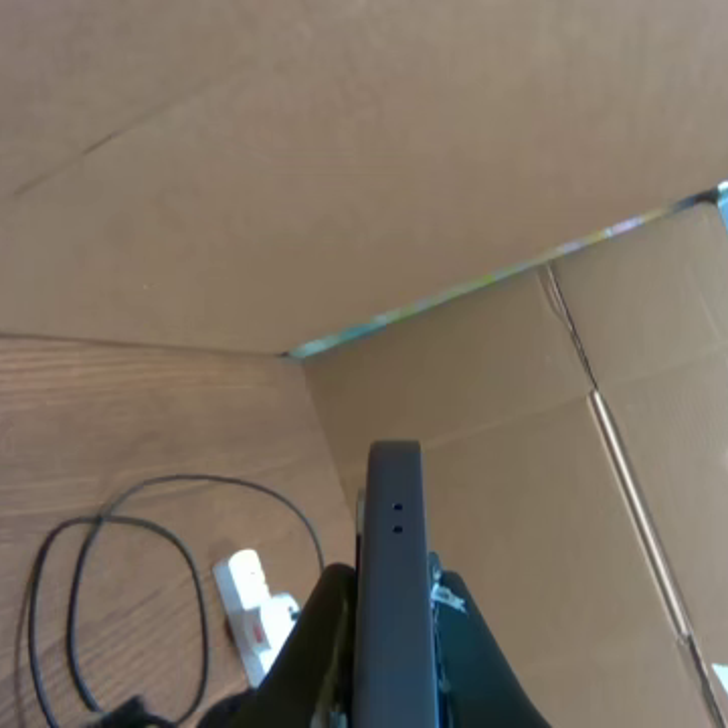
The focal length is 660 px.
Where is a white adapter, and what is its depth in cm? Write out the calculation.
Pixel: (261, 613)
Edge pixels: (231, 625), (295, 601)
Span in pixels = √((295 - 231)² + (625 - 601)²) = 68 px
Actual span ≈ 7.2 cm
Depth = focal length · actual span / span in pixels = 660 · 7.2 / 68 = 69.9 cm
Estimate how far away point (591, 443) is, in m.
1.002
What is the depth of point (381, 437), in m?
1.101
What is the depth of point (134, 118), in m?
0.358
